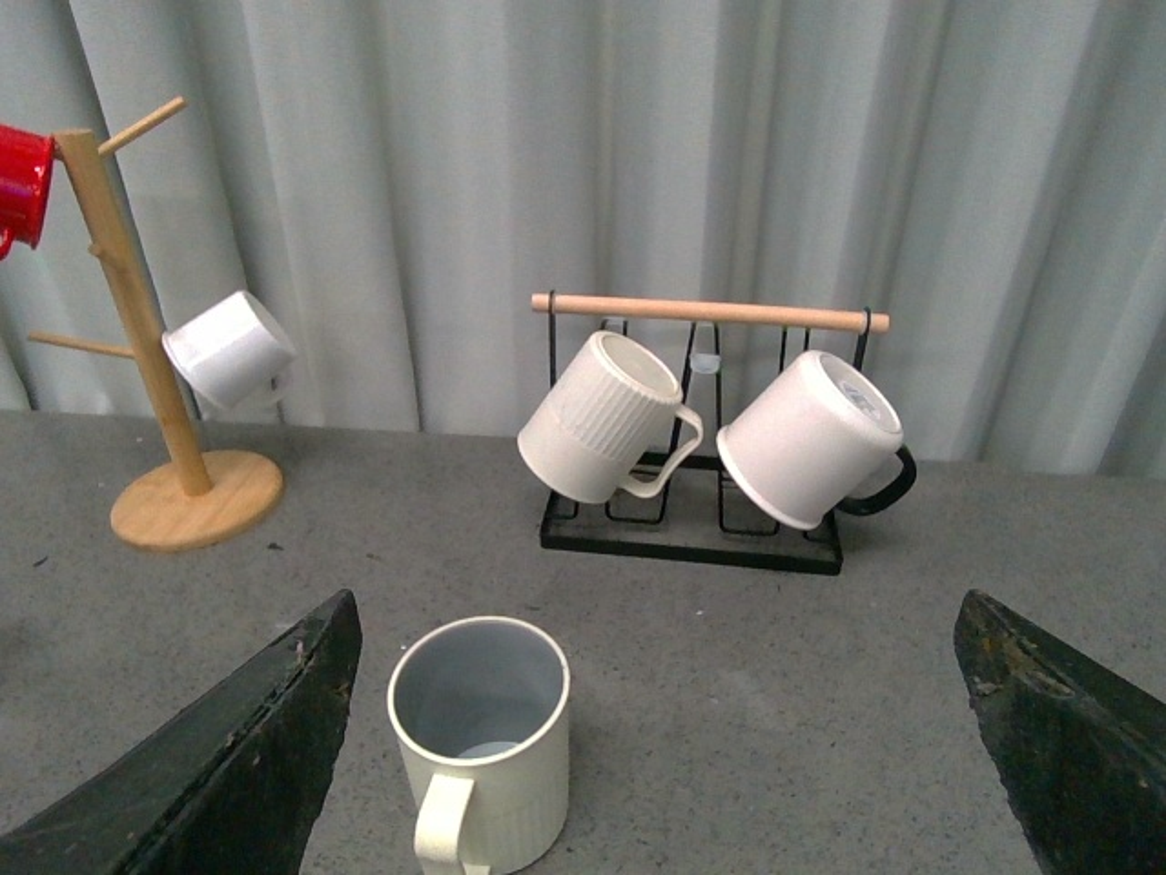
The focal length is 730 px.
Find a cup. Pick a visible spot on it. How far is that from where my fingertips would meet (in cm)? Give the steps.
Where the fingertips would meet: pixel (641, 609), depth ≈ 10.0 cm
Cup: pixel (478, 739), depth ≈ 40.0 cm
Forward = object depth - fingertip depth = 40.0 - 10.0 = 30.0 cm
Right of the fingertips ≈ -6.6 cm
Down from the fingertips ≈ 14.0 cm
Total distance = √(forward² + right² + down²) = √(30.0² + (-6.6)² + 14.0²) = 33.8 cm
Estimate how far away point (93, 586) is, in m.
0.52
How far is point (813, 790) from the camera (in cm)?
38.2
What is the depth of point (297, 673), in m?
0.08
